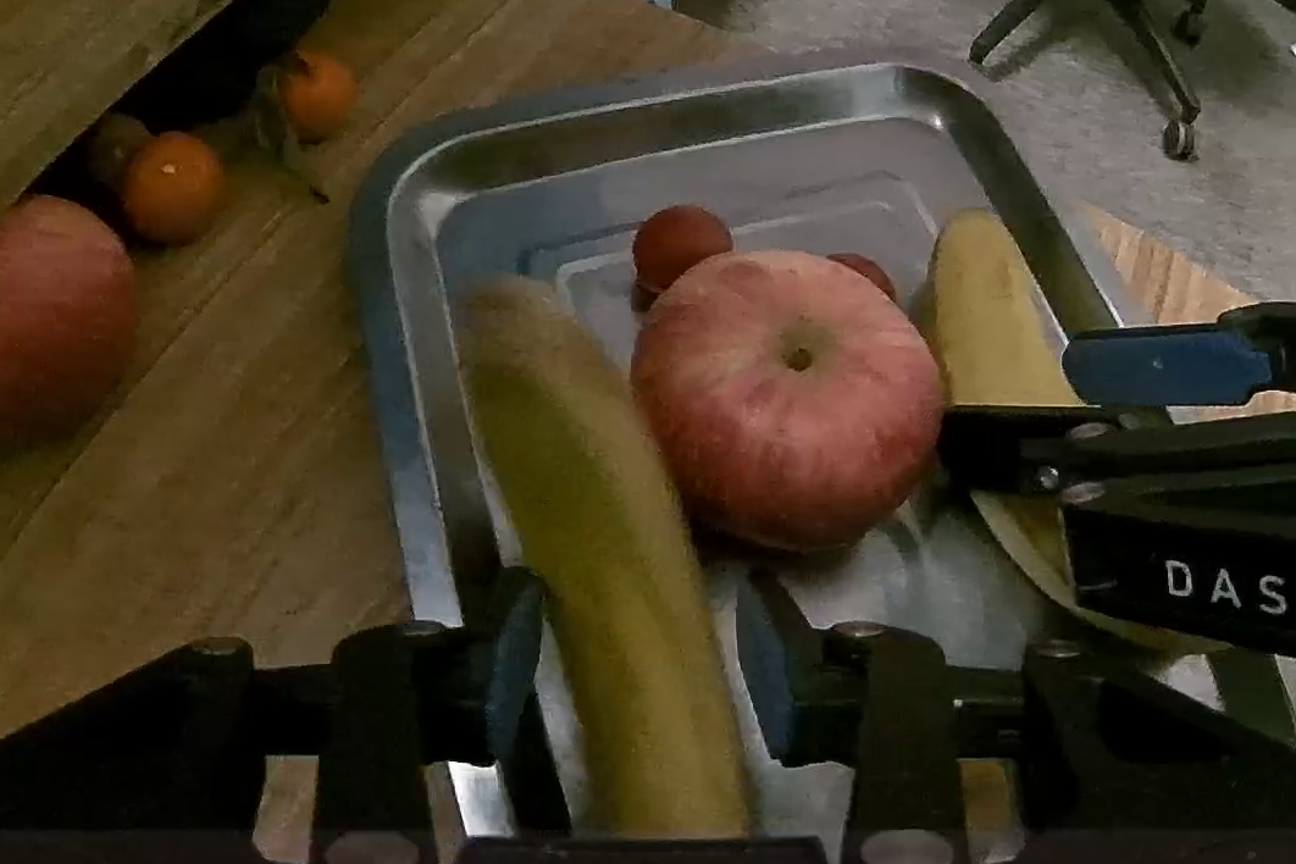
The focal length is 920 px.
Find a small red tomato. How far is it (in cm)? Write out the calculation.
Position in the image: (681, 233)
Edge pixels: (634, 266), (717, 216)
Size in pixels = sqrt((717 - 634)^2 + (266 - 216)^2) = 97 px
Actual size: about 2.5 cm
Depth = focal length * actual size / size in pixels = 920 * 2.5 / 97 = 23.7 cm
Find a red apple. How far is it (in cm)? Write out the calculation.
Position in the image: (790, 393)
Edge pixels: (727, 254), (858, 537)
Size in pixels = sqrt((858 - 727)^2 + (537 - 254)^2) = 312 px
Actual size: about 6.4 cm
Depth = focal length * actual size / size in pixels = 920 * 6.4 / 312 = 18.9 cm
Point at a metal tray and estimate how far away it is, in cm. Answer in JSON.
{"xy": [817, 156], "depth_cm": 27.0}
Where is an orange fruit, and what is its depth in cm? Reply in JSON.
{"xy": [173, 183], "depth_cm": 23.4}
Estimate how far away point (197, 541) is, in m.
0.21
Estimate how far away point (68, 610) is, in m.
0.19
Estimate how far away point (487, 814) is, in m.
0.17
